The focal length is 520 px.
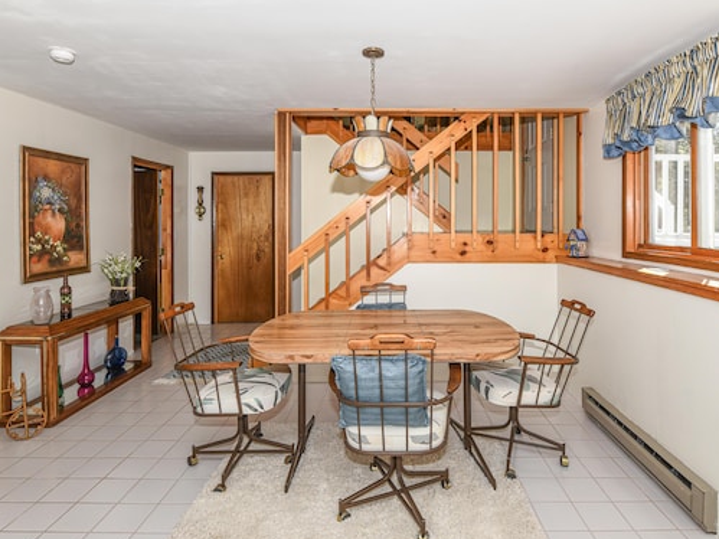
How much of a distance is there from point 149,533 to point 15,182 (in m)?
2.83

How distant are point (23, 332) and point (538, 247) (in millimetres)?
3965

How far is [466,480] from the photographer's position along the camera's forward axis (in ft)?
8.92

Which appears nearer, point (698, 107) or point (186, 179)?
point (698, 107)

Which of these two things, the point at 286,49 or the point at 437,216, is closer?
the point at 286,49

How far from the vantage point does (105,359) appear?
181 inches

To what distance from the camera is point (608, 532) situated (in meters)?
2.24

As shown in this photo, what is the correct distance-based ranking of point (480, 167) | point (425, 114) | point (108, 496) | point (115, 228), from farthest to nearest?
point (480, 167) > point (115, 228) > point (425, 114) > point (108, 496)

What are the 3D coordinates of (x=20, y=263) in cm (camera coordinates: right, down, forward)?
(-249, -5, 397)

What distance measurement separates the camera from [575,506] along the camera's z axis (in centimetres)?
245

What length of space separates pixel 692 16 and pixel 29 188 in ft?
14.4

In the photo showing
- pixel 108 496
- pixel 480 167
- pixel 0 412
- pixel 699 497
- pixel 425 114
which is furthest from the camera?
pixel 480 167

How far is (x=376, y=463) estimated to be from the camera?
2.81m

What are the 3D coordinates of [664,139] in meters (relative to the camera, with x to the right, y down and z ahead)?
(1.81, -0.77, 2.94)

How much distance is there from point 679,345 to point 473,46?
1.92 metres

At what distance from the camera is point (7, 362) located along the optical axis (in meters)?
3.69

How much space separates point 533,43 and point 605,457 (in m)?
2.40

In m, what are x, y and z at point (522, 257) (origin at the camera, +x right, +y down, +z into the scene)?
(1.44, -0.11, 4.46)

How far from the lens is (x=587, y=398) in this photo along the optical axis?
364 cm

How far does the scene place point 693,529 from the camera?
224cm

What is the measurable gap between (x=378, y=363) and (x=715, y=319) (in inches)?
61.1

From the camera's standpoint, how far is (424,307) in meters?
4.53

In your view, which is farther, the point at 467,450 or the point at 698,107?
the point at 467,450
